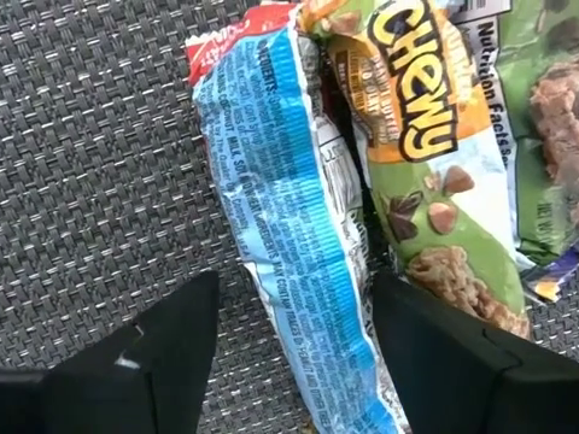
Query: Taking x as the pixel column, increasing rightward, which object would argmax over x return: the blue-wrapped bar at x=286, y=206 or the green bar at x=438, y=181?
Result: The green bar
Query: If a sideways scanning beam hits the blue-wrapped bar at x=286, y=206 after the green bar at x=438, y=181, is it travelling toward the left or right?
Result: Left
